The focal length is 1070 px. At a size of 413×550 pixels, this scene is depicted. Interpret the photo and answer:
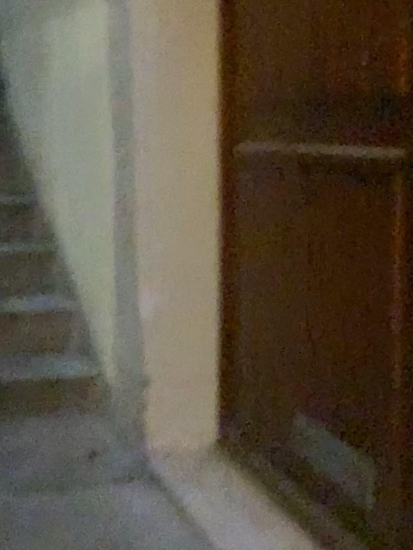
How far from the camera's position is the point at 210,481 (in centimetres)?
289

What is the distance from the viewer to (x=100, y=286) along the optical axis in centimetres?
364

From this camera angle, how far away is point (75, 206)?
3848 millimetres

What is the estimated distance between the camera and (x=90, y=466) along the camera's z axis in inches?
118

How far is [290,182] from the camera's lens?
8.93 ft

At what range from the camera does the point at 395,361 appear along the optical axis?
222 cm

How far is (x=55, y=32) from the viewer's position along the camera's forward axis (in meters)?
3.99

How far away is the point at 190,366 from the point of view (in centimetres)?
313

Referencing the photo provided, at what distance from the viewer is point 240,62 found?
3.08 metres
